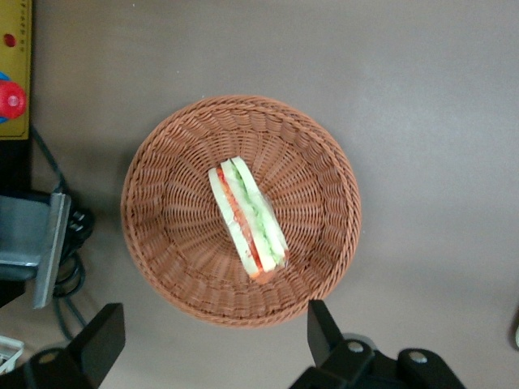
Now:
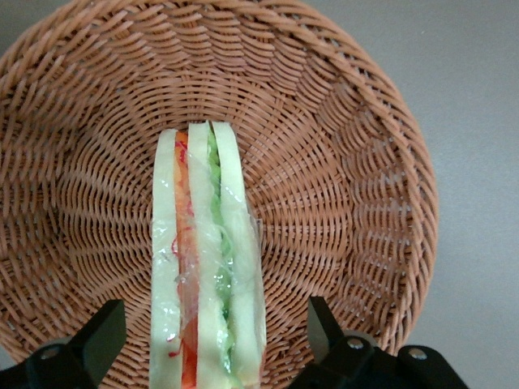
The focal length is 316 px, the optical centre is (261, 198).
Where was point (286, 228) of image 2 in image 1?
[285, 198]
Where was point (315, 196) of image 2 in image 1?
[294, 177]
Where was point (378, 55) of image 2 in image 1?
[303, 93]
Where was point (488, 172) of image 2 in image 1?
[384, 133]
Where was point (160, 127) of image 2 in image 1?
[205, 168]
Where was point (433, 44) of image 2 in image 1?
[329, 78]
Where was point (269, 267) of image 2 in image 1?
[283, 222]
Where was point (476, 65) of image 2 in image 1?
[356, 81]
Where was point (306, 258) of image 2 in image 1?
[300, 210]
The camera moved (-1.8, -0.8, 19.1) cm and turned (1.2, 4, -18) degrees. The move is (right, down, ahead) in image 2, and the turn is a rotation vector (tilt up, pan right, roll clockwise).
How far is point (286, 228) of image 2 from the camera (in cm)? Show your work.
Same point in image 1: (285, 198)
Lens distortion: small
Corrected for the turn = (285, 198) rotated by (-1.2, -4, 18) degrees = (261, 208)
Parallax in x = 261 - 286 = -25 px
Pixels from centre = 261 - 261 = 0 px
Depth = (focal length * move right - pixels from centre * move ahead) / parallax = (316 * (-1.8) - 0 * 19.1) / (-25) = (-568.8 - 0) / (-25) = -568.8 / (-25) = 22.8 cm
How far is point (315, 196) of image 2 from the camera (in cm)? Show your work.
Same point in image 1: (294, 177)
Lens distortion: small
Corrected for the turn = (294, 177) rotated by (-1.2, -4, 18) degrees = (276, 191)
Parallax in x = 276 - 315 = -39 px
Pixels from centre = 276 - 261 = 15 px
Depth = (focal length * move right - pixels from centre * move ahead) / parallax = (316 * (-1.8) - 15 * 19.1) / (-39) = (-568.8 - 286.5) / (-39) = -855.3 / (-39) = 21.9 cm
